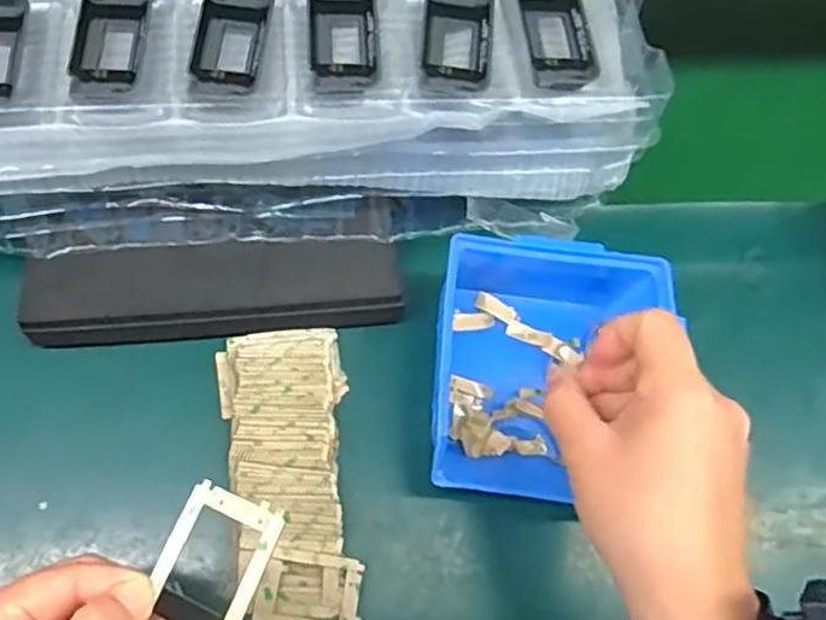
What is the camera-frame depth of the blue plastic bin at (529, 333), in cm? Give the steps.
Edge pixels: (552, 239), (552, 503)
Physical span parallel to the image plane ≈ 14.7 cm
Apparent span = 503 − 239 = 264 px
Focal length ≈ 710 px
Distance = focal length × physical span ÷ apparent span = 710 × 14.7 ÷ 264 = 39.5 cm
